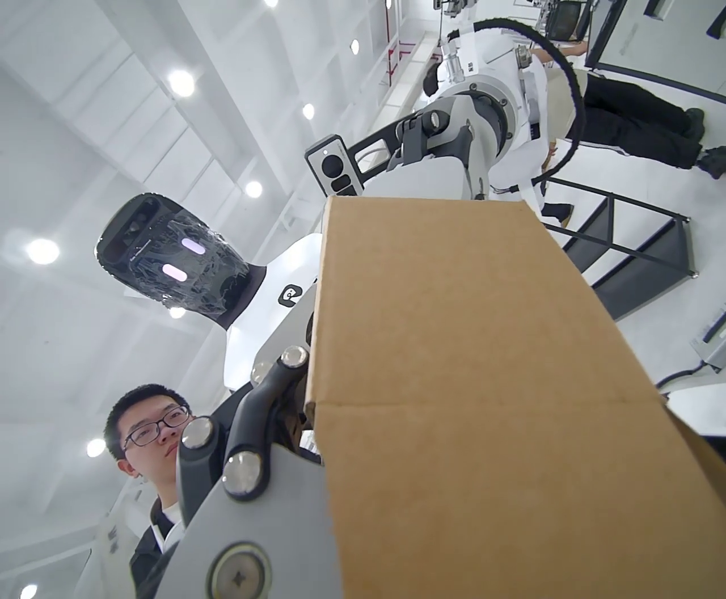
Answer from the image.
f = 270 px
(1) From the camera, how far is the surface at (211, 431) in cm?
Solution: 7.2 centimeters
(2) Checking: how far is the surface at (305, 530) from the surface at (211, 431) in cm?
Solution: 3.7 centimeters
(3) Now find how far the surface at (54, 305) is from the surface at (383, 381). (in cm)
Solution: 431.3 centimeters
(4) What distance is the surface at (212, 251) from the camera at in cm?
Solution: 43.9 centimeters
